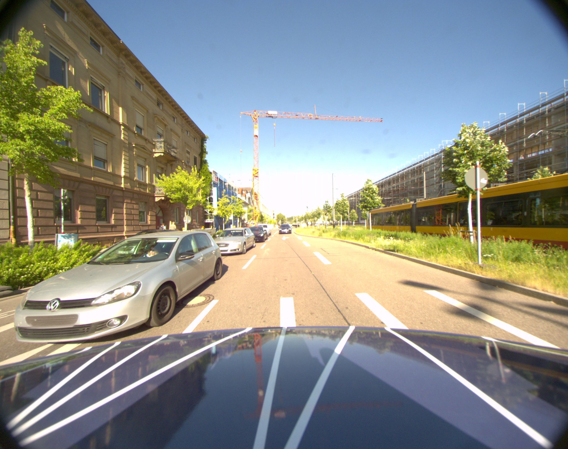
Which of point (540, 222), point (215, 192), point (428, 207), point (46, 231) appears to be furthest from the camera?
point (215, 192)

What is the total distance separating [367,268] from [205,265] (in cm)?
533

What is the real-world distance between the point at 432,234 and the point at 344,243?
689 cm

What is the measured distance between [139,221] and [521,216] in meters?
26.3

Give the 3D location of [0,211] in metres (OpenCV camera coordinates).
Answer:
(-12.11, -0.65, 8.49)

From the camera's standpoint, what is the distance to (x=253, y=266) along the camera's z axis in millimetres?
8103

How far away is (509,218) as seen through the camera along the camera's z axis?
31.6 feet

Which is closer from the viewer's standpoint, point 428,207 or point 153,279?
point 153,279

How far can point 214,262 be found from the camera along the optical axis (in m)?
5.53

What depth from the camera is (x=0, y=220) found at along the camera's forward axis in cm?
850

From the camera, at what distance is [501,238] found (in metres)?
10.0

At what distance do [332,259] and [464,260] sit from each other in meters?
4.51

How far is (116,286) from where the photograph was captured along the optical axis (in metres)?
2.91

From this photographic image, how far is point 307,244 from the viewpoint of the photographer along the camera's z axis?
15534 millimetres

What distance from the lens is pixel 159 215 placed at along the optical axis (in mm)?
20299

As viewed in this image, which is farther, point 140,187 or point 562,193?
point 140,187

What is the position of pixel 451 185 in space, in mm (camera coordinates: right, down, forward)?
(7531, -1842, 9000)

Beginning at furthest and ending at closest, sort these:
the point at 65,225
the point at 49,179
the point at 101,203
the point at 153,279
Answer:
the point at 101,203, the point at 65,225, the point at 49,179, the point at 153,279

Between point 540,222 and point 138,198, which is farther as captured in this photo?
point 138,198

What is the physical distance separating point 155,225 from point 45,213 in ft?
27.4

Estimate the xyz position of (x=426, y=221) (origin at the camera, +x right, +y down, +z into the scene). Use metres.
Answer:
(11.20, -0.44, 15.79)

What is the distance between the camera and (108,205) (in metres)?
13.9

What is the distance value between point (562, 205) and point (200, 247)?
13304mm
